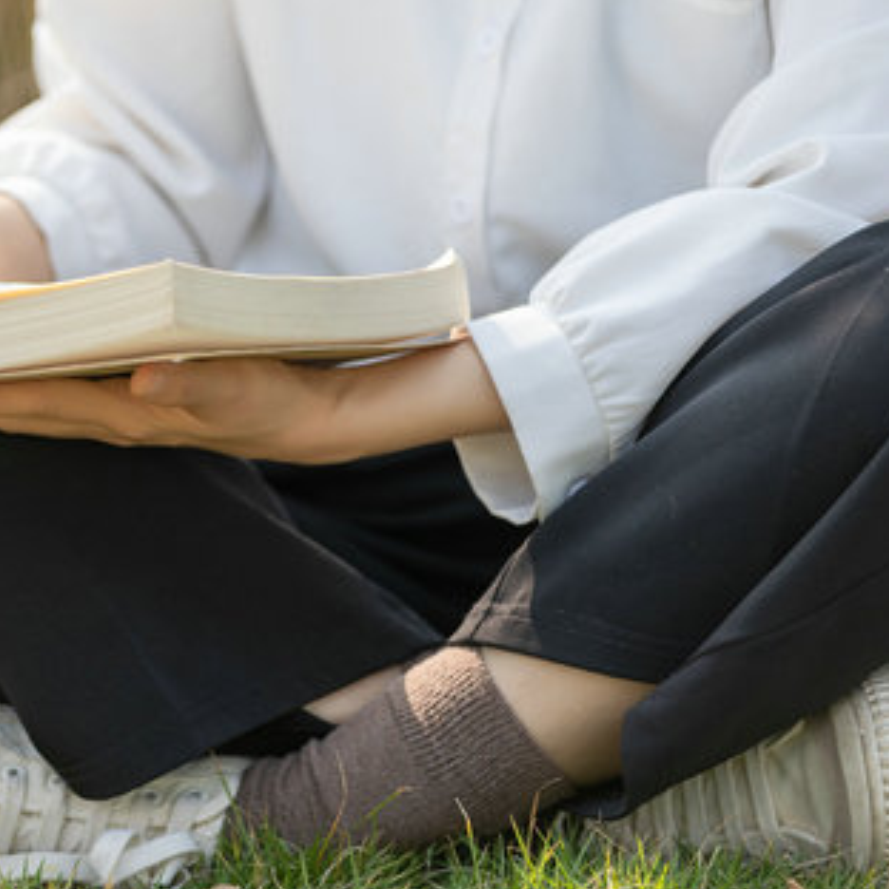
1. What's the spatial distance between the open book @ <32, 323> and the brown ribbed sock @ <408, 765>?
about 0.9 feet
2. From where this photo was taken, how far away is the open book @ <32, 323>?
about 3.9 feet
